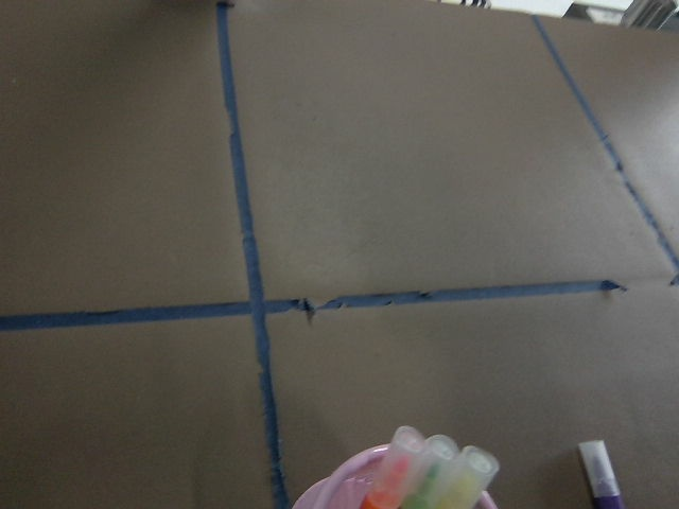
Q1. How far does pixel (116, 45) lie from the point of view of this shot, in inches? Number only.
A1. 17

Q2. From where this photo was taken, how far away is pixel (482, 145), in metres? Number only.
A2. 0.49

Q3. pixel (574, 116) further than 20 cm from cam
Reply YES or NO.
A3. YES

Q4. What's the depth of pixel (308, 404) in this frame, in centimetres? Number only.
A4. 32

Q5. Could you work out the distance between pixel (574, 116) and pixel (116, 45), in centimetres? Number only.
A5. 47

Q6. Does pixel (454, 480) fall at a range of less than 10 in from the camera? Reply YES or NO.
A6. YES

